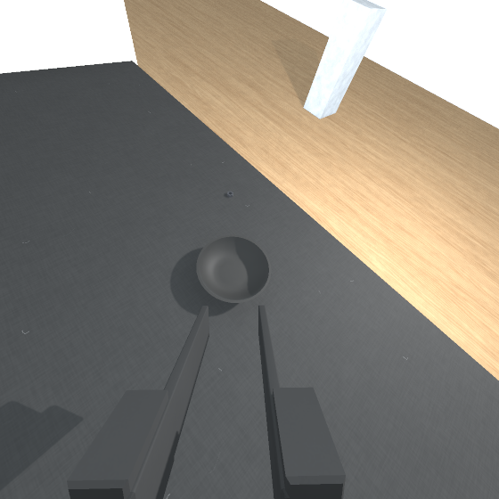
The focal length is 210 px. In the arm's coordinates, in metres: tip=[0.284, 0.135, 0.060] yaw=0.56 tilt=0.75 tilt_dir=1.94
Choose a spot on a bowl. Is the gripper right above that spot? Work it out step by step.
Bowl: at (233, 268)
Spot straight below the gripper: (222, 341)
Offset right in the picture ≈ 0.010 m
Offset up in the picture ≈ 0.094 m
Picture right, in the arm's axes = (cos(yaw), sin(yaw)) = (cos(0.56), sin(0.56)) = (0.847, 0.531)
Picture up, in the arm's axes = (-sin(yaw), cos(yaw)) = (-0.531, 0.847)
Move = offset right × picture right + offset up × picture up = 0.010 × (0.847, 0.531) + 0.094 × (-0.531, 0.847) = (-0.041, 0.085) m
Goal = tip + move = (0.284, 0.135) + (-0.041, 0.085) = (0.243, 0.220) m
Length of the move = √((-0.041)² + 0.085²) = 0.094 m
Lined up (within 0.02 m)? 0.094 ≥ 0.02, so no
